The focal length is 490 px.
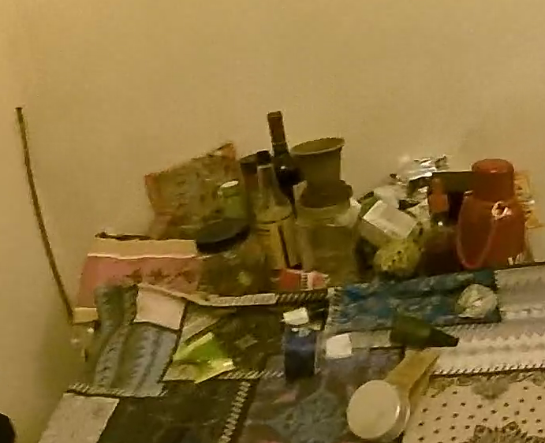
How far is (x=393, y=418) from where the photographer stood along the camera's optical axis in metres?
0.462

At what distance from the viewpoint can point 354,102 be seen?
953 mm

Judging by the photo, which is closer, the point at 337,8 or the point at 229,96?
the point at 337,8

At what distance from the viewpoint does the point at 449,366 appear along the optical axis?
553 mm

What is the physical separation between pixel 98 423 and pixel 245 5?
0.794m

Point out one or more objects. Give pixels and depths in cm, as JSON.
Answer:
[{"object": "green wrapper", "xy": [199, 356], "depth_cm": 69.5}, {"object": "blue container", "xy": [300, 346], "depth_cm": 59.2}, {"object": "round white lid", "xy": [378, 409], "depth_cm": 47.6}]

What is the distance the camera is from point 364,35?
0.893 m

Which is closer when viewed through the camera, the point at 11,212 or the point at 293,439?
the point at 293,439

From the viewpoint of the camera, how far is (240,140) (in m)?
1.044

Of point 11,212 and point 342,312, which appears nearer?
point 342,312

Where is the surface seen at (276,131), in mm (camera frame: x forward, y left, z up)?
(858, -3, 160)

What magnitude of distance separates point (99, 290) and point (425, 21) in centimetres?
76.5

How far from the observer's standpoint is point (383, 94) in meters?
0.932

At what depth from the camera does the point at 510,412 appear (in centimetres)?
45.3

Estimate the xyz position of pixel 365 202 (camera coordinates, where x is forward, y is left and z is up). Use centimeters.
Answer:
(89.3, -17.2, 3.7)

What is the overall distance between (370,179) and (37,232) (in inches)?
34.45

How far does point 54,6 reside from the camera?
100.8cm

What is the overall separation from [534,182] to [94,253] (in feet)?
2.948
